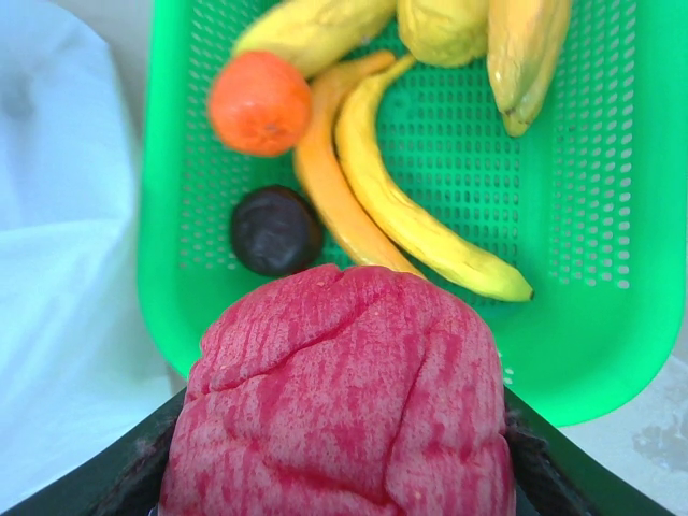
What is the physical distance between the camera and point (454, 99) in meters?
0.294

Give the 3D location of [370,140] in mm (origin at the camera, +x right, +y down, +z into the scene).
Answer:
(19, -75, 275)

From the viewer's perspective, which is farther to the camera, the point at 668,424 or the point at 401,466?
the point at 668,424

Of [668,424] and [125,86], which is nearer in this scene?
[668,424]

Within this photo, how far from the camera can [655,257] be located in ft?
0.627

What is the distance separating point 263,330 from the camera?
0.247 ft

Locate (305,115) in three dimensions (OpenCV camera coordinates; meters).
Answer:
(-0.021, -0.083, 0.252)

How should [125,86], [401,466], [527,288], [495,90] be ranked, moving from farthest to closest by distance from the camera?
[125,86]
[527,288]
[495,90]
[401,466]

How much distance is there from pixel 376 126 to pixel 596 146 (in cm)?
13.8

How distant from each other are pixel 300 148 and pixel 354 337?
22.6 centimetres

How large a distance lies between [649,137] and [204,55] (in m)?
0.238

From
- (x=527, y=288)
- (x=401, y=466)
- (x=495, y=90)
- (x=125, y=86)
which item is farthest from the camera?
(x=125, y=86)

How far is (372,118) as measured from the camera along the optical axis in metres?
0.280

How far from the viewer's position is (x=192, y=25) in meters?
0.237

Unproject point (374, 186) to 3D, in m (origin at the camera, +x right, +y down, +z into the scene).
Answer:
(0.021, -0.044, 0.269)

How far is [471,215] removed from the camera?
11.43 inches

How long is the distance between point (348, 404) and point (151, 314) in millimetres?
187

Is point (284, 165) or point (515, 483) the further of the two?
point (284, 165)

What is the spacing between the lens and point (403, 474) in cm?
6.2

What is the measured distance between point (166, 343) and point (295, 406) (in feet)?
0.580

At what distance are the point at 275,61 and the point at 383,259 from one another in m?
0.132

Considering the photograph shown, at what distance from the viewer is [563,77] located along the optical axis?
256 mm

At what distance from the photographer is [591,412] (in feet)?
0.626
